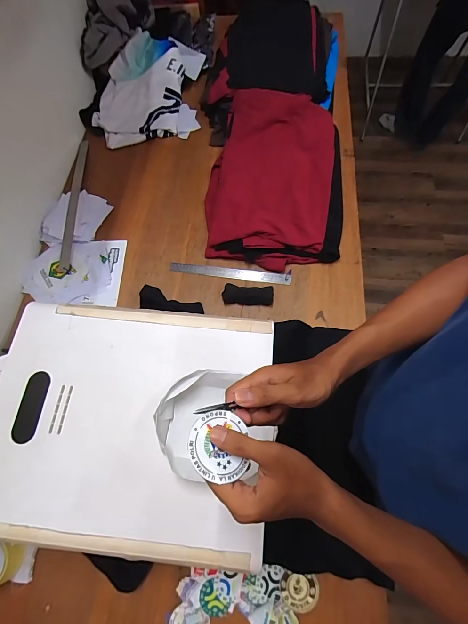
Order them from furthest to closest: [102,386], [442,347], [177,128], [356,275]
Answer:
1. [177,128]
2. [356,275]
3. [102,386]
4. [442,347]

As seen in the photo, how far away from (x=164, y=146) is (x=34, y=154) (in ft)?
1.383

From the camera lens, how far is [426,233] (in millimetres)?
1775

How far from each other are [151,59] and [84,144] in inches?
14.68

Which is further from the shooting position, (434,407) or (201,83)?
(201,83)

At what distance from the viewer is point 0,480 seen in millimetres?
508

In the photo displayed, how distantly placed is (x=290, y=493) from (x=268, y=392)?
0.094 m

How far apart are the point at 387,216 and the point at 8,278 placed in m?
1.863

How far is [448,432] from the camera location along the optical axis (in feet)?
1.050

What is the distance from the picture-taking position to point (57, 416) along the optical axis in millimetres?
546

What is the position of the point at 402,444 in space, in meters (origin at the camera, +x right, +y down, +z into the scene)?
(0.210, 0.165, 0.385)

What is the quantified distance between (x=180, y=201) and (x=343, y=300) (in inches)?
21.84

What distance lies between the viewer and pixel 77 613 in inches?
22.82

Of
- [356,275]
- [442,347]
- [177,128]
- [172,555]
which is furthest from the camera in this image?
[177,128]

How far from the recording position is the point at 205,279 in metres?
0.824

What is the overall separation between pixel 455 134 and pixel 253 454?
101.74 inches

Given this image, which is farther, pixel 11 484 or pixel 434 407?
pixel 11 484

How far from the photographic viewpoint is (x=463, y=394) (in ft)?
1.006

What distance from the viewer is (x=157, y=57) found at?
1048 mm

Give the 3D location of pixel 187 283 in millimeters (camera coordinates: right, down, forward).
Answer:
(-124, -76, 823)

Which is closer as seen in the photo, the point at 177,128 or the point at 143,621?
the point at 143,621

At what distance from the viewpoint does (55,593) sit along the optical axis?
59.3 cm

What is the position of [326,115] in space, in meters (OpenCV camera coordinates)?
(0.282, -0.597, 0.936)
